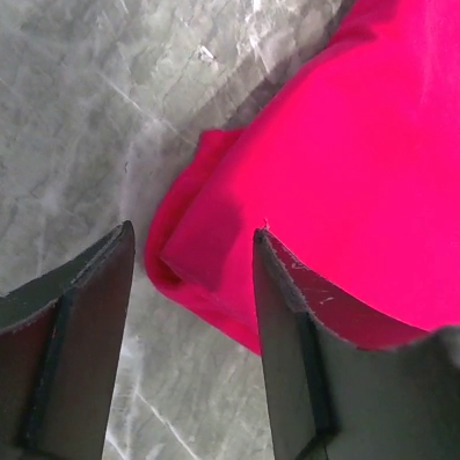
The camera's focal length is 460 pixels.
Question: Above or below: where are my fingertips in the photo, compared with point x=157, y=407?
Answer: above

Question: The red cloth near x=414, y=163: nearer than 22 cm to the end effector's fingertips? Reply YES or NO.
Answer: YES

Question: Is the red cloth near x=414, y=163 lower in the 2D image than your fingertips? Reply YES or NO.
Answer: NO

